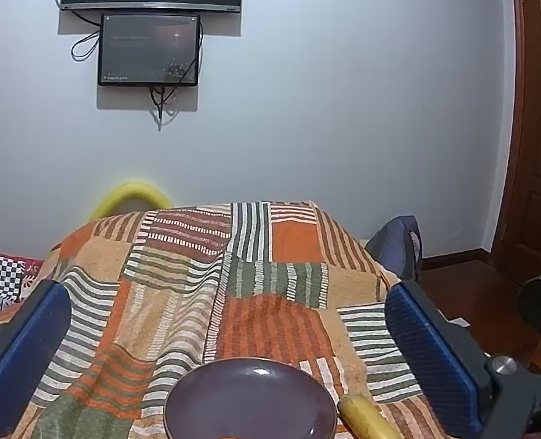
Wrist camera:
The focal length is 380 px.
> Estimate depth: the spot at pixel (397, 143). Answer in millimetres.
It's 1804 mm away.
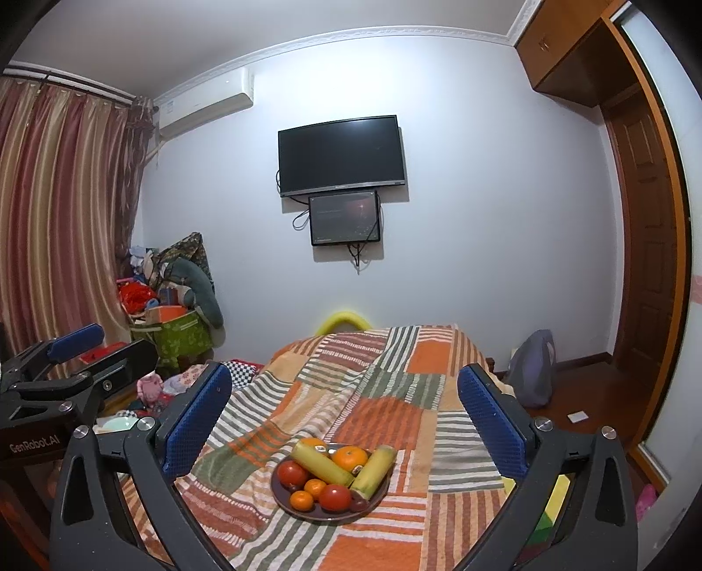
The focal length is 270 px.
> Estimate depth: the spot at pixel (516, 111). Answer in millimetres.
It's 1208 mm away.
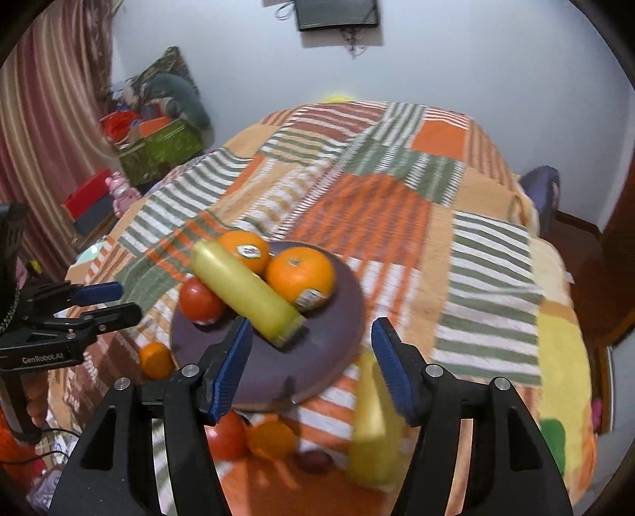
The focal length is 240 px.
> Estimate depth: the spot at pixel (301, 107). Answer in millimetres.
It's 537 mm away.
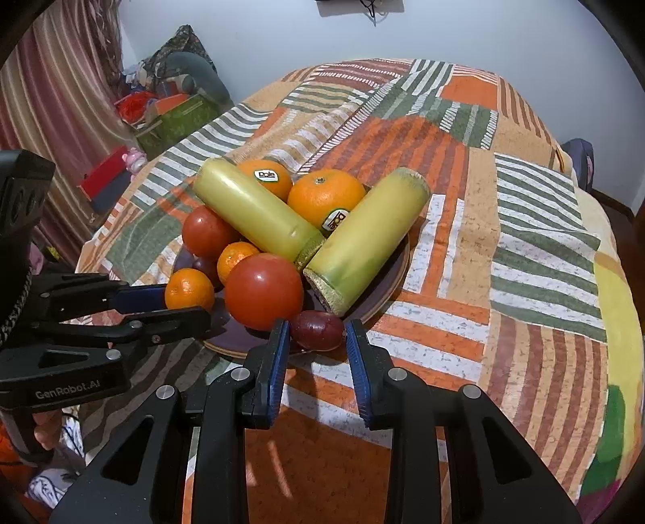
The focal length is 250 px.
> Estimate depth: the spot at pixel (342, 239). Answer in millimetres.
It's 141 mm away.
